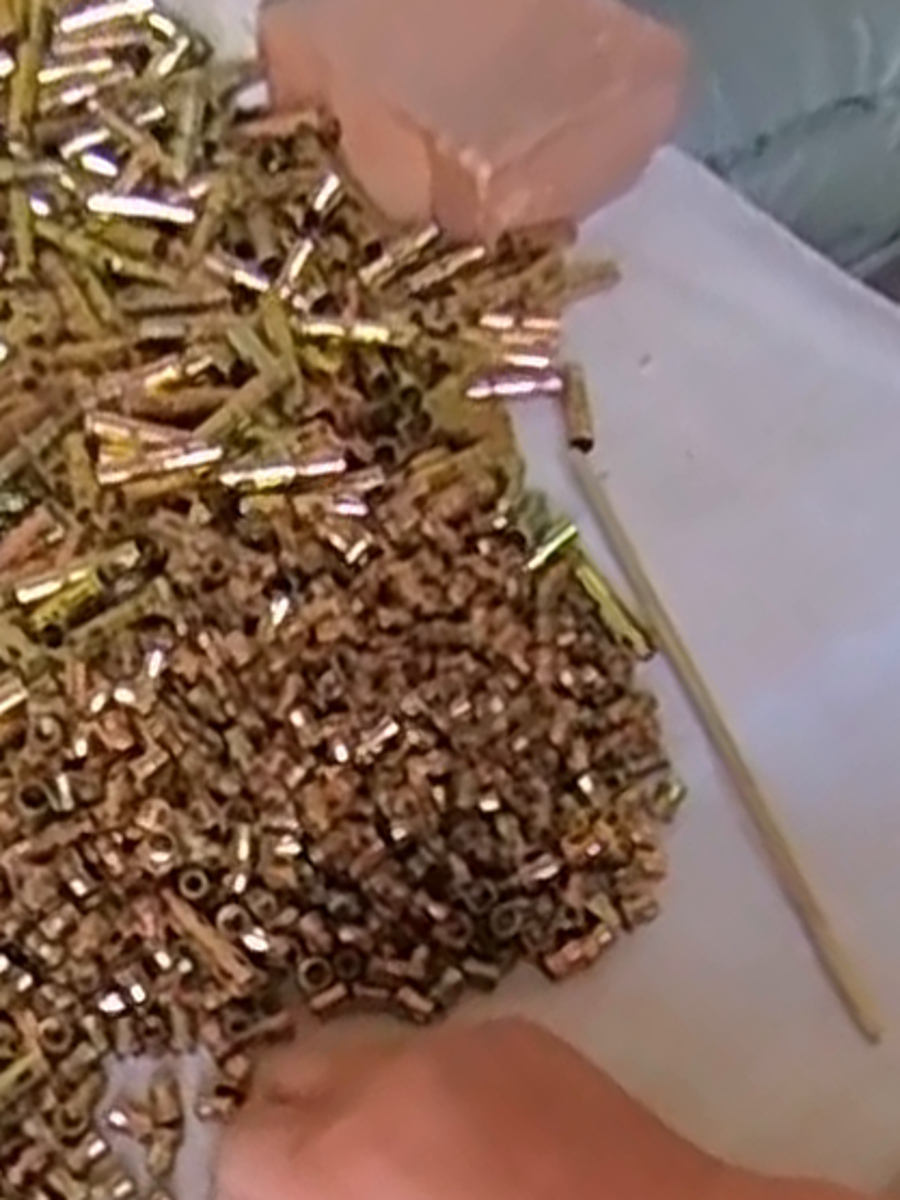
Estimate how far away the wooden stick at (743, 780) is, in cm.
50.2
